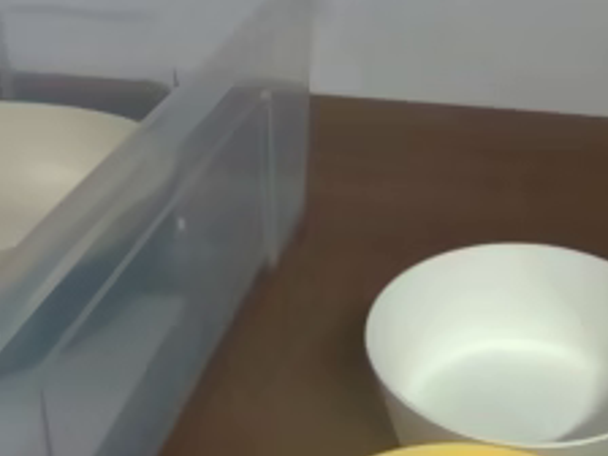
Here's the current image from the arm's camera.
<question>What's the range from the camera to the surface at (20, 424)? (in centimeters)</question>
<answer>Maybe 22.9 centimeters.</answer>
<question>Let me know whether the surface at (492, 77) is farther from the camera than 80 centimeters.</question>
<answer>no</answer>
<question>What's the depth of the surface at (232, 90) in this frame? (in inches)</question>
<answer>It's about 12.6 inches away.</answer>
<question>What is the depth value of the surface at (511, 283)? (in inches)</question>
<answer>I'd estimate 14.4 inches.</answer>
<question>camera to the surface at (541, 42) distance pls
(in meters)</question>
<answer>Looks like 0.575 meters.</answer>
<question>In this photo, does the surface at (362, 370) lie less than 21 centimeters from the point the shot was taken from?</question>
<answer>no</answer>
